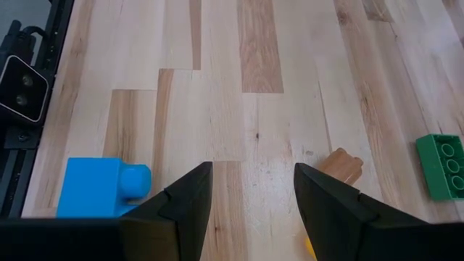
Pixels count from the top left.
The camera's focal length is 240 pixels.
How far forward, along the gripper's axis, is the chunky blue plastic block from the tips of the jaws?
5.4 cm
How far vertically does the chunky blue plastic block sit from the gripper's forward line, in the gripper's own frame?
down: 4.0 cm
lateral offset of the chunky blue plastic block from the gripper fingers?
left: 10.5 cm
